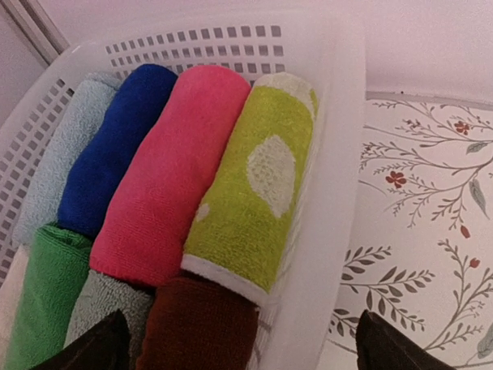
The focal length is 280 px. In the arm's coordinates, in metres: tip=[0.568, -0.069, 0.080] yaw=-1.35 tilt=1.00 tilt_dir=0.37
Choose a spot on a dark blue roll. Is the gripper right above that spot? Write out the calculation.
Dark blue roll: at (114, 146)
Going straight down, the gripper lands at: (249, 331)
Error right in the picture ≈ -0.090 m
Error up in the picture ≈ 0.110 m
Picture right, in the arm's axes = (cos(yaw), sin(yaw)) = (cos(-1.35), sin(-1.35)) = (0.219, -0.976)
Picture up, in the arm's axes = (-sin(yaw), cos(yaw)) = (0.976, 0.219)
Move = error right × picture right + error up × picture up = -0.090 × (0.219, -0.976) + 0.110 × (0.976, 0.219) = (0.088, 0.112) m
Target = tip + move = (0.568, -0.069) + (0.088, 0.112) = (0.656, 0.043) m
Distance to move = √(0.088² + 0.112²) = 0.142 m
Lined up (within 0.02 m)? 0.142 ≥ 0.02, so no
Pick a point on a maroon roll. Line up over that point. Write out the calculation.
Maroon roll: at (199, 333)
Going straight down, the gripper lands at: (249, 331)
Error right in the picture ≈ -0.019 m
Error up in the picture ≈ -0.002 m
Picture right, in the arm's axes = (cos(yaw), sin(yaw)) = (cos(-1.35), sin(-1.35)) = (0.219, -0.976)
Picture up, in the arm's axes = (-sin(yaw), cos(yaw)) = (0.976, 0.219)
Move = error right × picture right + error up × picture up = -0.019 × (0.219, -0.976) + (-0.002) × (0.976, 0.219) = (-0.006, 0.018) m
Target = tip + move = (0.568, -0.069) + (-0.006, 0.018) = (0.562, -0.051) m
Distance to move = √((-0.006)² + 0.018²) = 0.019 m
Lined up to begin with (within 0.02 m)? 0.019 < 0.02, so yes
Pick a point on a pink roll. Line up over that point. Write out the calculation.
Pink roll: at (163, 178)
Going straight down, the gripper lands at: (249, 331)
Error right in the picture ≈ -0.045 m
Error up in the picture ≈ 0.076 m
Picture right, in the arm's axes = (cos(yaw), sin(yaw)) = (cos(-1.35), sin(-1.35)) = (0.219, -0.976)
Picture up, in the arm's axes = (-sin(yaw), cos(yaw)) = (0.976, 0.219)
Move = error right × picture right + error up × picture up = -0.045 × (0.219, -0.976) + 0.076 × (0.976, 0.219) = (0.064, 0.061) m
Target = tip + move = (0.568, -0.069) + (0.064, 0.061) = (0.632, -0.008) m
Distance to move = √(0.064² + 0.061²) = 0.088 m
Lined up to begin with (within 0.02 m)? 0.088 ≥ 0.02, so no
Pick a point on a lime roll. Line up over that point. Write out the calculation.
Lime roll: at (252, 187)
Going straight down, the gripper lands at: (249, 331)
Error right in the picture ≈ 0.004 m
Error up in the picture ≈ 0.064 m
Picture right, in the arm's axes = (cos(yaw), sin(yaw)) = (cos(-1.35), sin(-1.35)) = (0.219, -0.976)
Picture up, in the arm's axes = (-sin(yaw), cos(yaw)) = (0.976, 0.219)
Move = error right × picture right + error up × picture up = 0.004 × (0.219, -0.976) + 0.064 × (0.976, 0.219) = (0.063, 0.010) m
Target = tip + move = (0.568, -0.069) + (0.063, 0.010) = (0.631, -0.059) m
Distance to move = √(0.063² + 0.010²) = 0.064 m
Lined up to begin with (within 0.02 m)? 0.064 ≥ 0.02, so no
